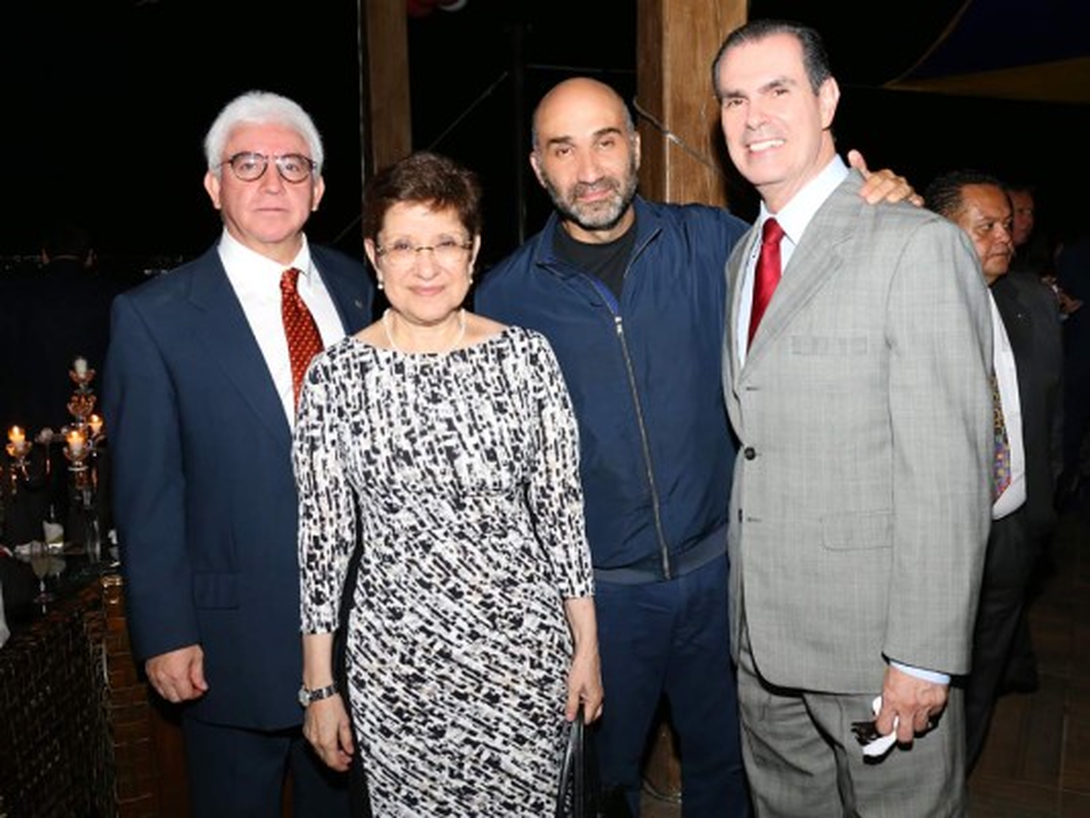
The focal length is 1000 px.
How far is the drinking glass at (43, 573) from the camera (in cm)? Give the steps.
Opposite edges: (35, 542), (45, 612)
True size ≈ 18.4 cm
Size in pixels = √((45 − 35)² + (612 − 542)²) = 71 px
Depth = focal length × true size ÷ size in pixels = 1000 × 18.4 ÷ 71 = 259.2 cm
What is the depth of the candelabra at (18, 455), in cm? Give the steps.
Opposite edges: (14, 424), (14, 494)
True size ≈ 19.3 cm
Size in pixels = 494 − 424 = 70 px
Depth = focal length × true size ÷ size in pixels = 1000 × 19.3 ÷ 70 = 275.7 cm
